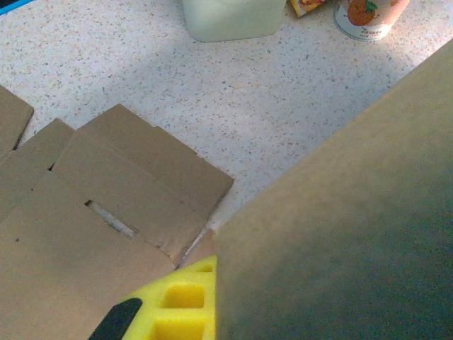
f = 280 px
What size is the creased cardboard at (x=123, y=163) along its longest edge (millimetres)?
Around 149 millimetres long.

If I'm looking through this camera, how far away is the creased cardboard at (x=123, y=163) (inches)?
That's 10.7 inches.

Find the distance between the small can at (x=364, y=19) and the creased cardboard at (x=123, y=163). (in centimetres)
Somewhere around 31.6 centimetres.

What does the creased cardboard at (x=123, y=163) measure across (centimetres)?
About 9.8 centimetres across.

